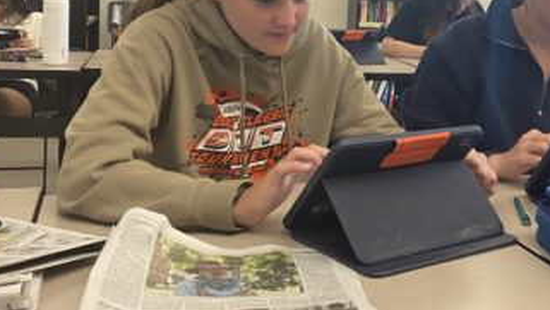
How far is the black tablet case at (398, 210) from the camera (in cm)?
106.2
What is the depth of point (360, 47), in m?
3.621
